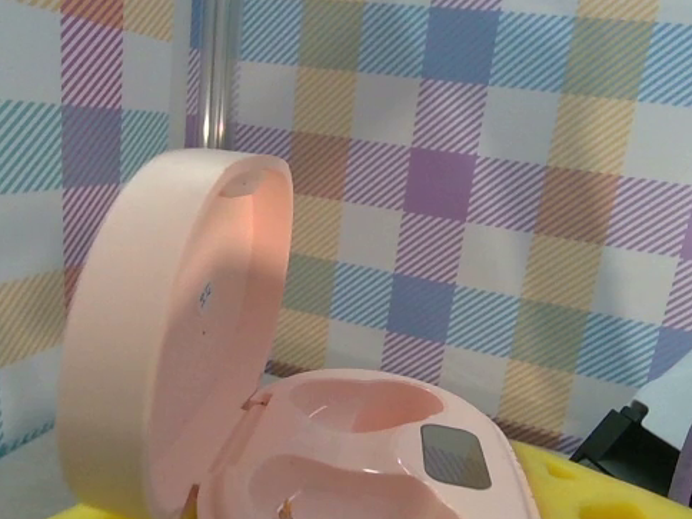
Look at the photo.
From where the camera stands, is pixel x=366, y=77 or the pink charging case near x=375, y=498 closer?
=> the pink charging case near x=375, y=498
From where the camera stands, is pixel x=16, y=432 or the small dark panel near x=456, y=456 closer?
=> the small dark panel near x=456, y=456
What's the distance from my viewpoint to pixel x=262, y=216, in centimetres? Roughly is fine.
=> about 9 cm
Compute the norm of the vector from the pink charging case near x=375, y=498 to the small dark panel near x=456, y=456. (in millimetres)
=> about 12 mm
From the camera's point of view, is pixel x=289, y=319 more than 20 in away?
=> yes
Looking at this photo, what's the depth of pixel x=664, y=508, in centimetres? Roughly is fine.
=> about 7 cm
